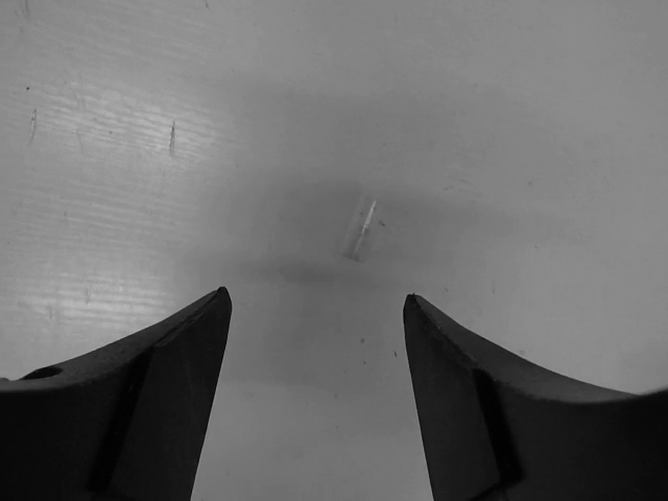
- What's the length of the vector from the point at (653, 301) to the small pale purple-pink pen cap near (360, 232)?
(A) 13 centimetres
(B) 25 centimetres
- B
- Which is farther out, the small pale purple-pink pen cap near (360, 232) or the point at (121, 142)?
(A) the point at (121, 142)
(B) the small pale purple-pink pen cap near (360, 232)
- B
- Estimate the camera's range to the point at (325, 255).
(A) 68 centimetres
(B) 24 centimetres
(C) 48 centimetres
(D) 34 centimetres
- B
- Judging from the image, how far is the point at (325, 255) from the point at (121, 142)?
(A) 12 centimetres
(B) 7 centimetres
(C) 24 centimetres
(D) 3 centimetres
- A
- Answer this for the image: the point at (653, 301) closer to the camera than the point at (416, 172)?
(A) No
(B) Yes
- A
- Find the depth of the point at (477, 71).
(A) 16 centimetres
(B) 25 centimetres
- B
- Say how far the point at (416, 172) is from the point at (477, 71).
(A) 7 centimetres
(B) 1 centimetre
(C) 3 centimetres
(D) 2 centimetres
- A
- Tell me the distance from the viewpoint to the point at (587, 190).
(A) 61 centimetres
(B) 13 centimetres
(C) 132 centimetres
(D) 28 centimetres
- D
